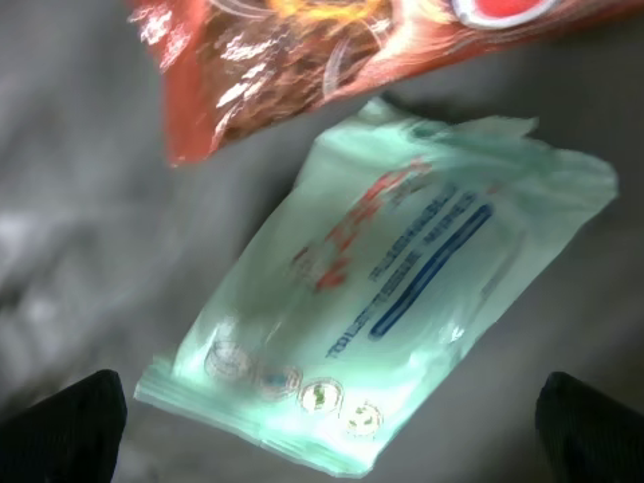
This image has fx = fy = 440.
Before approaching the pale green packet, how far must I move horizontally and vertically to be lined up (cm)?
right by 2.9 cm, then up by 2.8 cm
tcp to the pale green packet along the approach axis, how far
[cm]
3.9 cm
